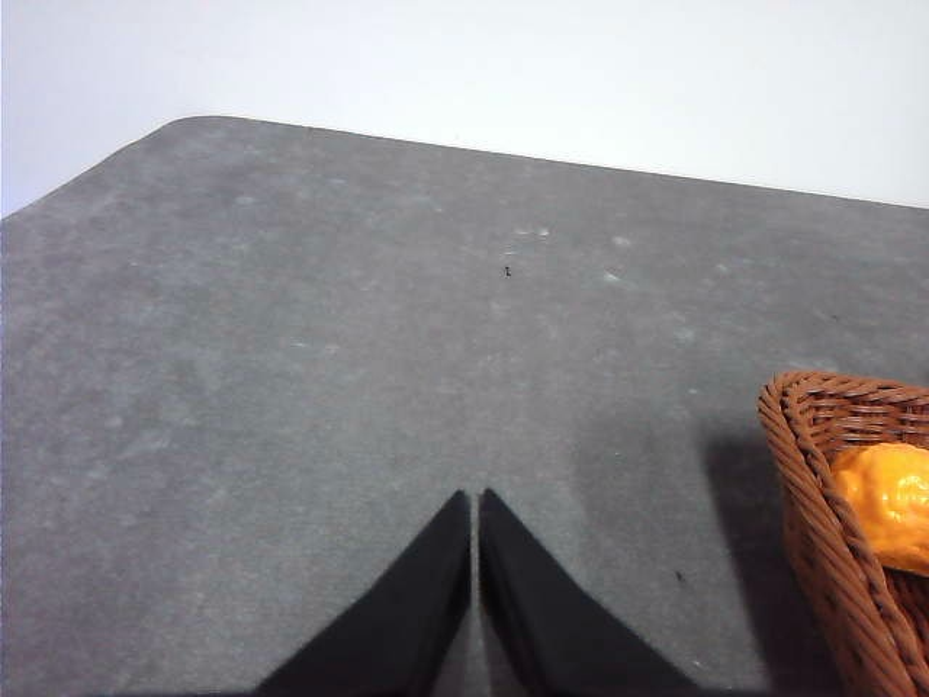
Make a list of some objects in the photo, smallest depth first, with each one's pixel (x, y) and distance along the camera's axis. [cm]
- brown wicker basket: [874, 619]; 18.2 cm
- orange pumpkin: [886, 485]; 24.7 cm

